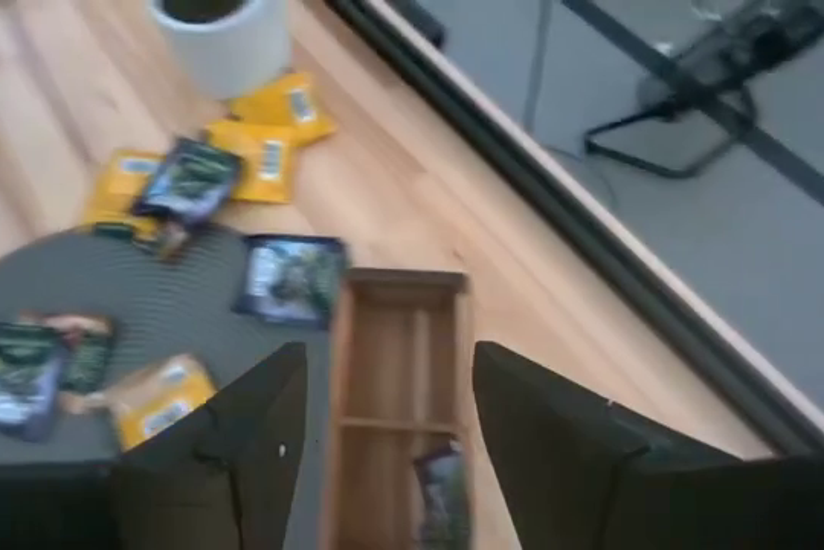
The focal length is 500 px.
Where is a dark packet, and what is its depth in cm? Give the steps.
Position in the image: (296, 265)
Edges: (285, 322), (297, 236)
Size in the image = sqrt((297 - 285)^2 + (322 - 236)^2) = 87 px
Actual size ≈ 6.0 cm
Distance = focal length * actual size / size in the image = 500 * 6.0 / 87 = 34.5 cm
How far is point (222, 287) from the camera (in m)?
0.349
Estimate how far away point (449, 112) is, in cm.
37.5
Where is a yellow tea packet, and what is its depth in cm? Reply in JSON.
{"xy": [263, 144], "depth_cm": 37.4}
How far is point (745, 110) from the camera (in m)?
1.257
